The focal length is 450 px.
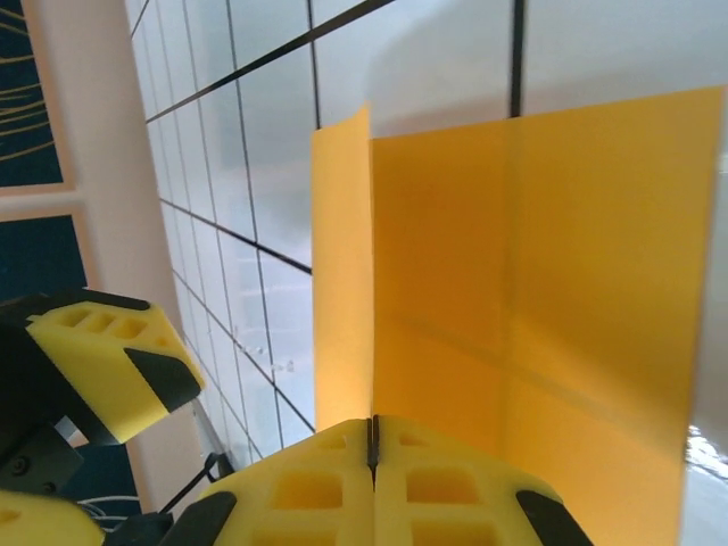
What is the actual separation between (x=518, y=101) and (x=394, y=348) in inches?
3.77

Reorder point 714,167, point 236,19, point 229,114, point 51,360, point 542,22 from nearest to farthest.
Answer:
point 714,167
point 542,22
point 51,360
point 236,19
point 229,114

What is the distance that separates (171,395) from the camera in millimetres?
152

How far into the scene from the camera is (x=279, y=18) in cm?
19.4

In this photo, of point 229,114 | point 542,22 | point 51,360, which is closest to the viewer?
point 542,22

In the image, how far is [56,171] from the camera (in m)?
0.588

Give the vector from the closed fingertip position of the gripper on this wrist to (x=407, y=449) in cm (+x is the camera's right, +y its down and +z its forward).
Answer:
(0.5, -0.6, -1.8)

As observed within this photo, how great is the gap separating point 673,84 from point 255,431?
1.279ft

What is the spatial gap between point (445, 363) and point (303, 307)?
0.111 meters

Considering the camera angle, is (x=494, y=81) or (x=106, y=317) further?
(x=106, y=317)

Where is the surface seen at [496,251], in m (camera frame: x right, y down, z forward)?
(0.034, -0.007, 0.114)

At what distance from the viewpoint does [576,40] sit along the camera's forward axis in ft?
0.284

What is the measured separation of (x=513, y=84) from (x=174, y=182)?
0.466 meters

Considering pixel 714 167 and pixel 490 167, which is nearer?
pixel 714 167

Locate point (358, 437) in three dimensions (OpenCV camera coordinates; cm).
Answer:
(-0.1, 2.8, 8.0)

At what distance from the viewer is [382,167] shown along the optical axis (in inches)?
5.90

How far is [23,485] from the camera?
160 mm

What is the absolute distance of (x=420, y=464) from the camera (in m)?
0.070

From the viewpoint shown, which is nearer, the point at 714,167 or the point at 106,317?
the point at 714,167

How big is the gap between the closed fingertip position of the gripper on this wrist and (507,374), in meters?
0.046

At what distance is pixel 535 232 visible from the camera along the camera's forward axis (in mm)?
103

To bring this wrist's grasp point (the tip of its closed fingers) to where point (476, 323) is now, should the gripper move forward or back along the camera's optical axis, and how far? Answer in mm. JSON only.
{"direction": "forward", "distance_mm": 33}

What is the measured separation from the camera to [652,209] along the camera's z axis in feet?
0.264

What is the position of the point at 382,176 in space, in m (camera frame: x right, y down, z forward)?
(0.006, -0.034, 0.151)

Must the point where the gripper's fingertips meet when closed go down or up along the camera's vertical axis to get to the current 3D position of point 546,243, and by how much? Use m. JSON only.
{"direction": "up", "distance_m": 0.042}

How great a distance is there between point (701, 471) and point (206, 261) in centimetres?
40.7

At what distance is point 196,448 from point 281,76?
75.2cm
